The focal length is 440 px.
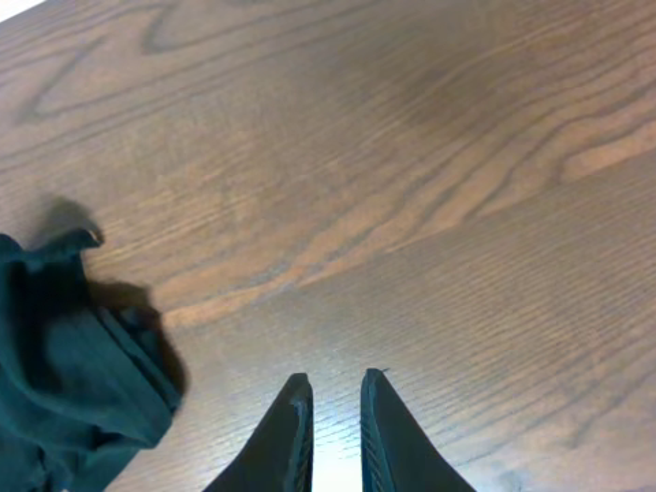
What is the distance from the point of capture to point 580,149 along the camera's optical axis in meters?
0.33

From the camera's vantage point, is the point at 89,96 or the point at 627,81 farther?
the point at 89,96

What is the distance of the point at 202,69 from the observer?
393 mm

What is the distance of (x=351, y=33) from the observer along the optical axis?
37.4 cm

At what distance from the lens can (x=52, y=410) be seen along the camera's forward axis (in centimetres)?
33.4

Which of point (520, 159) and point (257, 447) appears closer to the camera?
point (257, 447)

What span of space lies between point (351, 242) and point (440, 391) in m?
0.13

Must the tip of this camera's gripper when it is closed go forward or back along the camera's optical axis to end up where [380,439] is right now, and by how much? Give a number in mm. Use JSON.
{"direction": "back", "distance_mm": 30}

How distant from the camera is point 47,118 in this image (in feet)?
1.35

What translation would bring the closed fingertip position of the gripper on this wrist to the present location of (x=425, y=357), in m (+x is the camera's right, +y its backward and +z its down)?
(0.073, -0.240, 0.050)

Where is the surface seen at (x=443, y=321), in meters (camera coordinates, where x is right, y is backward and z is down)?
(0.088, -0.336, 0.058)

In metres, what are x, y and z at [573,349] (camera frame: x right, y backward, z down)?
(0.179, -0.319, 0.075)

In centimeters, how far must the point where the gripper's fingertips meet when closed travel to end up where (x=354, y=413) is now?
26.2

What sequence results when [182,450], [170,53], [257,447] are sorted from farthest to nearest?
1. [170,53]
2. [182,450]
3. [257,447]

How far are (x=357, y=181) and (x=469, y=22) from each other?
160 mm

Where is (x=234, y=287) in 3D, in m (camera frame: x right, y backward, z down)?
(-0.077, -0.366, 0.034)

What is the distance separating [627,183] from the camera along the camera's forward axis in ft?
1.07

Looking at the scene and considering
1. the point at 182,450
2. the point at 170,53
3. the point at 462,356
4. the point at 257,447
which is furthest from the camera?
the point at 170,53

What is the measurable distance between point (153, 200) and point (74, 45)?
175 mm

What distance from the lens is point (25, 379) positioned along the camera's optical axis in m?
0.32

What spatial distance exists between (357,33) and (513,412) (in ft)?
1.07

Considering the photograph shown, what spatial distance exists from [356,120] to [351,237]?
0.10m

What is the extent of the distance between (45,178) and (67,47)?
12.7 centimetres

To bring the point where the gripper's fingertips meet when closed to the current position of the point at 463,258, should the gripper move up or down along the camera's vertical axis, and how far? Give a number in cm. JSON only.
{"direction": "up", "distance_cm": 2.4}

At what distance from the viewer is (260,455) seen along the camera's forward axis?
61 mm

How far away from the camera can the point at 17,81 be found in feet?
1.38

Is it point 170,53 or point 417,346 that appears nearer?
point 417,346
